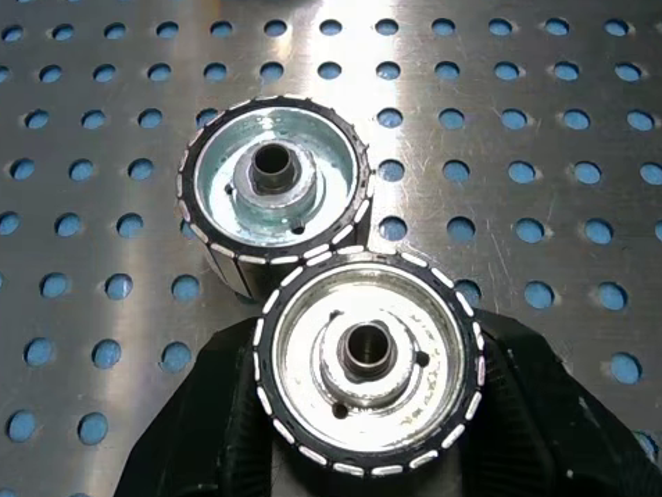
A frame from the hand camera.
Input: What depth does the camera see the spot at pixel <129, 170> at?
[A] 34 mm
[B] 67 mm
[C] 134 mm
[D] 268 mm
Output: C
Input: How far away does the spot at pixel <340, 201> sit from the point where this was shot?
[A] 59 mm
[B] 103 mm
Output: B
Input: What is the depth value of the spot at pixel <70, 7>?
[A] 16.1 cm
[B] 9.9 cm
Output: A
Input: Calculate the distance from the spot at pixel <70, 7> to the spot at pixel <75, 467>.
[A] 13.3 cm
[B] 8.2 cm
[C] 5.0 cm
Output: A
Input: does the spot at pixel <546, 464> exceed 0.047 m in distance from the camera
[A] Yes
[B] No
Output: A
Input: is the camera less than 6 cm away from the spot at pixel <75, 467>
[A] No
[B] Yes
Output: A
